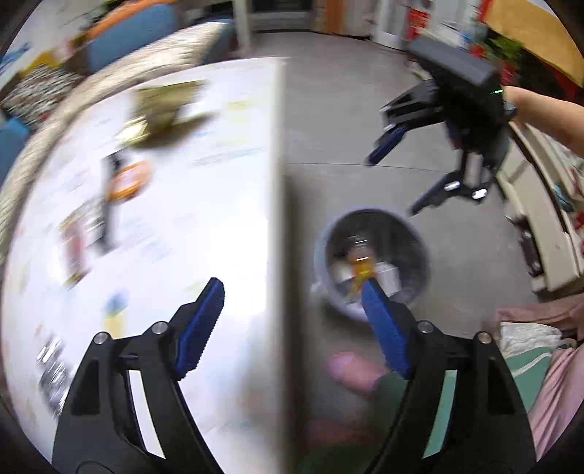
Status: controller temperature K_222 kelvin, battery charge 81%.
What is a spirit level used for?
It is used to check whether a surface is perfectly horizontal or vertical.
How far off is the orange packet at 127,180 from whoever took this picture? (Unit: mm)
about 239 mm
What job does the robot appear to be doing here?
It seems to be clearing litter from the table into a bin.
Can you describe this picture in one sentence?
A wrist-mounted camera looks past black gripper fingers at a white table with scattered wrappers and small items, with a round bin on the grey floor beside it and another black gripper at the upper right.
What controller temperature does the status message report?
K_222 kelvin
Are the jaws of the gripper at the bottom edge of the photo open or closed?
They are open.
